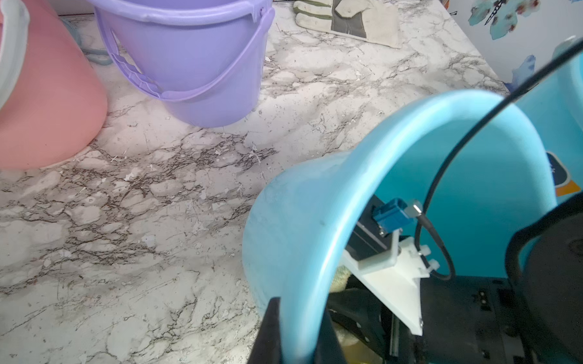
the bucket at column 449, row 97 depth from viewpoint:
8.1 cm
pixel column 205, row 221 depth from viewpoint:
28.5 cm
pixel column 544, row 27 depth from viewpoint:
46.4 cm
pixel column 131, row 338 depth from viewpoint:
23.2 cm
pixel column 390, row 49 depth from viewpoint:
46.9 cm
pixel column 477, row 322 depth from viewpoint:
13.2 cm
